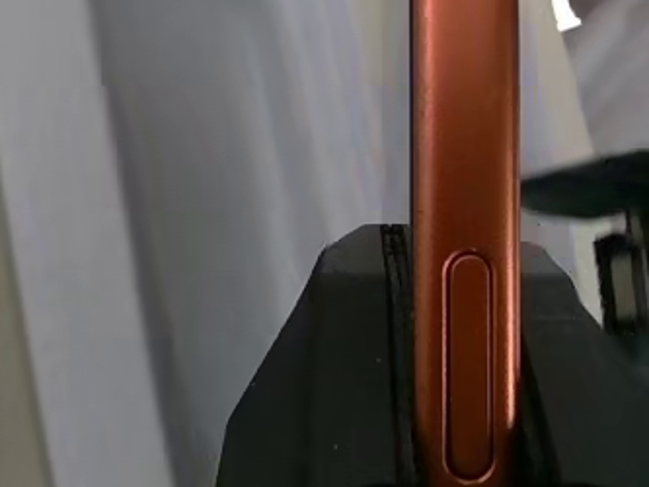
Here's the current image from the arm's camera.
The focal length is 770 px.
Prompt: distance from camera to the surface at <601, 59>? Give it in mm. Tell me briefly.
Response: Its depth is about 909 mm.

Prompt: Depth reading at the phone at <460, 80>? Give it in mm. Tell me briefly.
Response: The phone at <460, 80> sits about 63 mm away.

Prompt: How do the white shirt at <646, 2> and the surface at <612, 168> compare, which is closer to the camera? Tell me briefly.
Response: The surface at <612, 168> sits closer.

